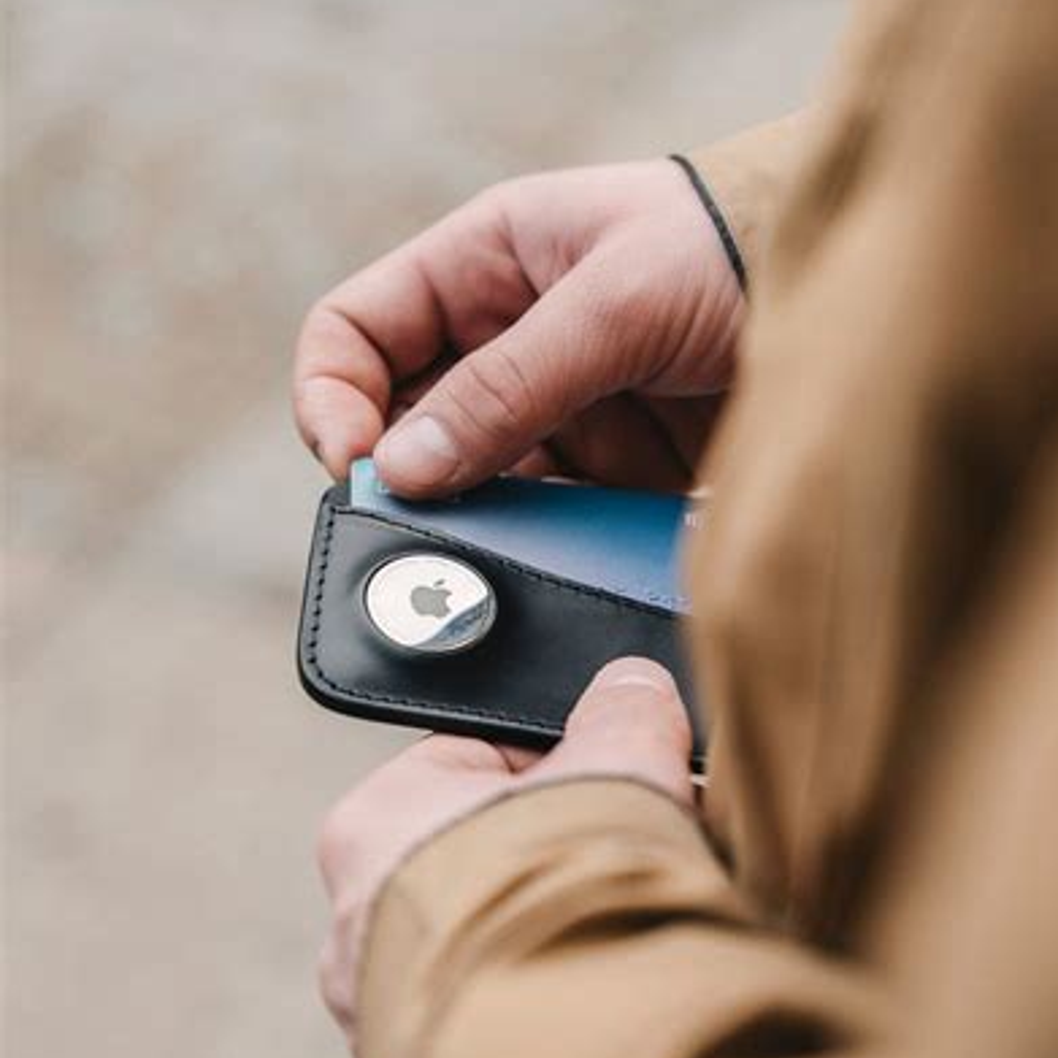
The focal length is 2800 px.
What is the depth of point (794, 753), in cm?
44.8
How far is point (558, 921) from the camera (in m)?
0.47
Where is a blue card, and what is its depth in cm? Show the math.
Position in the image: (558, 529)
Edges: (350, 488), (680, 553)
Size in the image = √((680 - 350)² + (553 - 488)²) = 336 px
Real size ≈ 7.9 cm
Depth = focal length · real size / size in the image = 2800 · 7.9 / 336 = 65.8 cm
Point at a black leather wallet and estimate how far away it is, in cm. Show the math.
Position in the image: (461, 631)
Edges: (304, 599), (688, 675)
Size in the image = √((688 - 304)² + (675 - 599)²) = 391 px
Real size ≈ 8.7 cm
Depth = focal length · real size / size in the image = 2800 · 8.7 / 391 = 62.3 cm
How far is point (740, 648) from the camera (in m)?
0.44
